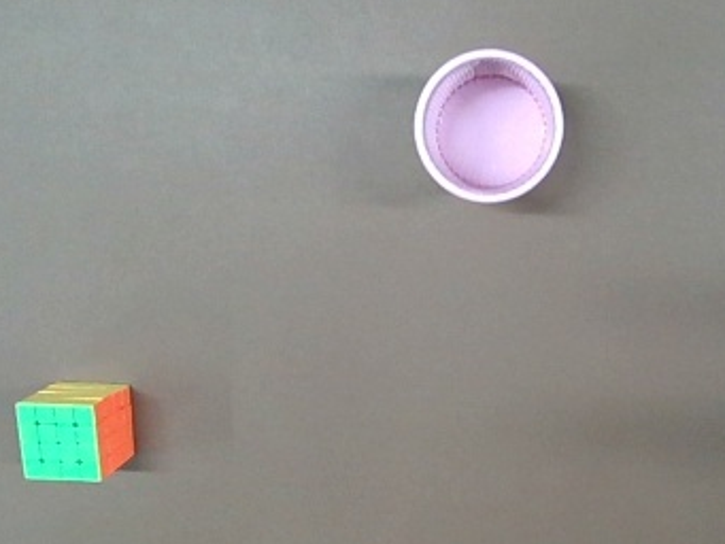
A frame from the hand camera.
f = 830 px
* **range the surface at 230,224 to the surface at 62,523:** 29 centimetres
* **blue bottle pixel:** not found
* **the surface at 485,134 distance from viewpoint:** 59 centimetres
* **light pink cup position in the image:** 487,128
